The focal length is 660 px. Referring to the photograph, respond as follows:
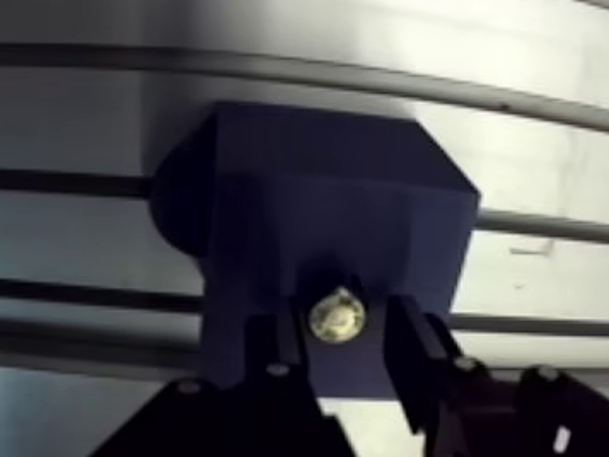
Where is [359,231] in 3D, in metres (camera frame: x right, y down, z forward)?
(0.015, 0.001, 0.176)

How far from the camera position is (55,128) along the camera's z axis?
0.226 meters

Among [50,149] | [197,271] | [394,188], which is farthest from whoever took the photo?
[197,271]

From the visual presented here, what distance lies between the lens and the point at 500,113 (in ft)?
0.797

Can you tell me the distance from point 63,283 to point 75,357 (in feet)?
0.106

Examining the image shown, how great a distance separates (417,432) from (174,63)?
14.9 centimetres

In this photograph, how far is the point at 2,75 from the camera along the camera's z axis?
21.5 cm

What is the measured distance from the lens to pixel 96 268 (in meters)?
0.253

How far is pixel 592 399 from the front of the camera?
126mm

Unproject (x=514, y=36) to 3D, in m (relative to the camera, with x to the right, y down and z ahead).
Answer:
(0.080, -0.072, 0.230)

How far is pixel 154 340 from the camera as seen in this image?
27.2 cm

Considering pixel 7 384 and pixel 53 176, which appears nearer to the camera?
pixel 53 176

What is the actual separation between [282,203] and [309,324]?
0.115 ft

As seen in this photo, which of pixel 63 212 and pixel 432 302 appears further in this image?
pixel 63 212

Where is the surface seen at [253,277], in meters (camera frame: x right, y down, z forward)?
(-0.014, 0.013, 0.178)

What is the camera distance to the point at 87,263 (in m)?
0.251

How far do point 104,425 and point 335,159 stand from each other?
17.1 cm

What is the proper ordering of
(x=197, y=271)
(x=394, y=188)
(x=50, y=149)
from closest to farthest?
(x=394, y=188) < (x=50, y=149) < (x=197, y=271)

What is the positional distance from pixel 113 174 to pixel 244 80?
0.062m

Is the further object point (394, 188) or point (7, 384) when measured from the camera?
point (7, 384)

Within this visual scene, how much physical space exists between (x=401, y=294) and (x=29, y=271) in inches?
6.05

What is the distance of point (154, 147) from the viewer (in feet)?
0.767

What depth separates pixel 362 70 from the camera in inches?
9.22
